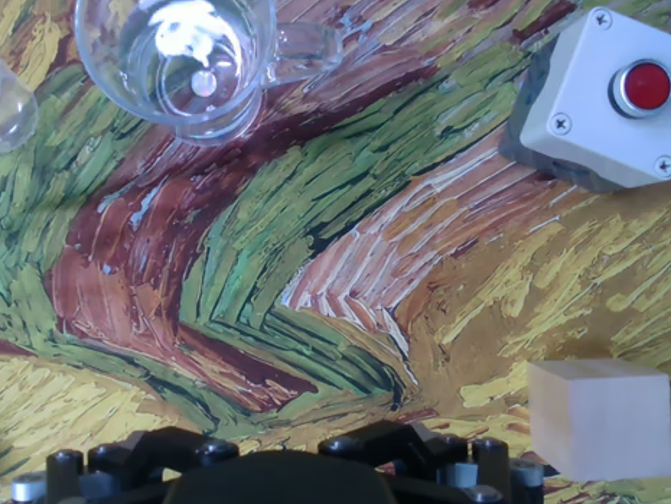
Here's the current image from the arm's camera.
depth to the spot at pixel column 279, row 185: 16.6 in
nearest to cam (the spot at pixel column 423, row 149|the spot at pixel column 221, row 117): The spot at pixel column 221, row 117
d(the spot at pixel column 237, row 200, the spot at pixel column 221, row 117): 3.6 in
sensor-to-spot at pixel column 237, row 200 distance: 16.5 in
